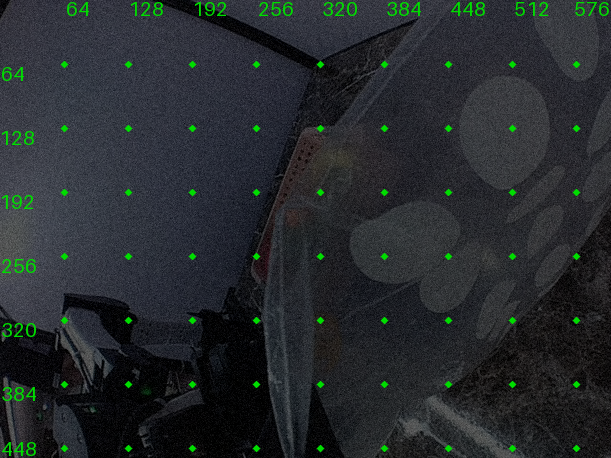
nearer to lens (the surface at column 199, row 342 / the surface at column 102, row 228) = The surface at column 199, row 342
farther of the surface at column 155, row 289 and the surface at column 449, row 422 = The surface at column 155, row 289
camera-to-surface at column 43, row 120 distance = 0.641 m
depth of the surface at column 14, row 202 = 0.642 m
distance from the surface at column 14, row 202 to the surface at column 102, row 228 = 0.272 m
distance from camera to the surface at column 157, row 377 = 0.257 m
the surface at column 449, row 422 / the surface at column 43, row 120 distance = 1.018 m
